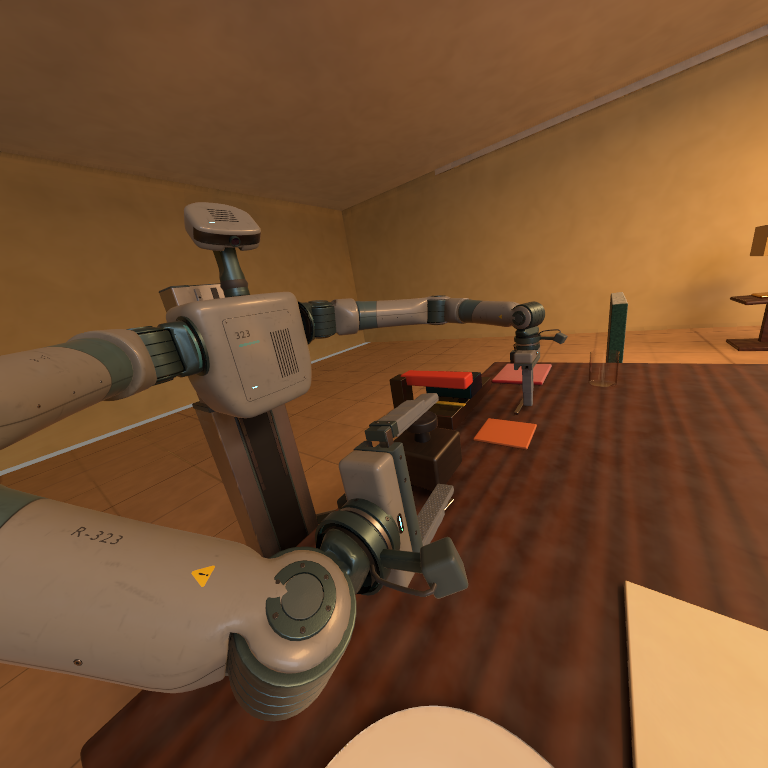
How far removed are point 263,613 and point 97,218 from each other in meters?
5.431

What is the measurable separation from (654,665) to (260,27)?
3.737 meters

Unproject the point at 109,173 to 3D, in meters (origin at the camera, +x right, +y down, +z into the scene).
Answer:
(-3.531, -2.708, 3.675)

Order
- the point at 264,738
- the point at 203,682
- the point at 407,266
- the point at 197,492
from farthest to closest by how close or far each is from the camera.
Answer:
the point at 407,266
the point at 197,492
the point at 264,738
the point at 203,682

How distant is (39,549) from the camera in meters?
0.152

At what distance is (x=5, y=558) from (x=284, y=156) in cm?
525.0

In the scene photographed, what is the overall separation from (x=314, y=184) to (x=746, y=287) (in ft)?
21.486

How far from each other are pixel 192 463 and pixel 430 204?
5877mm

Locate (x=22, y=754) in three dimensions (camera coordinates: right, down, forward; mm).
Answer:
(-1113, 1141, 880)

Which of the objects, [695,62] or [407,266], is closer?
[695,62]

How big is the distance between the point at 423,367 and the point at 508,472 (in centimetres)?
384.8

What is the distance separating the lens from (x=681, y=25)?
2.850 metres

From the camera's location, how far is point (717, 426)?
25.38 inches

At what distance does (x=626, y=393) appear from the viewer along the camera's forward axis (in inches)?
34.15

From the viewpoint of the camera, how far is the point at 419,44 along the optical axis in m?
2.560

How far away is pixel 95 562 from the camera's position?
0.506 feet

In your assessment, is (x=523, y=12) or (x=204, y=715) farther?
(x=523, y=12)

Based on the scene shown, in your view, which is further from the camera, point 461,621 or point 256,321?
point 256,321

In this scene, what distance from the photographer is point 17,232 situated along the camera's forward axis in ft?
10.265

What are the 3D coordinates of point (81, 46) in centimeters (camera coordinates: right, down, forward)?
(-221.5, -247.1, 209.2)

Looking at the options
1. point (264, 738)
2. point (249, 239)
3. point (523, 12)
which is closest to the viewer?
point (264, 738)

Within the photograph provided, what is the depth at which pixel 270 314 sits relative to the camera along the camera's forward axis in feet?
2.416

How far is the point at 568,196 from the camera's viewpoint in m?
4.416
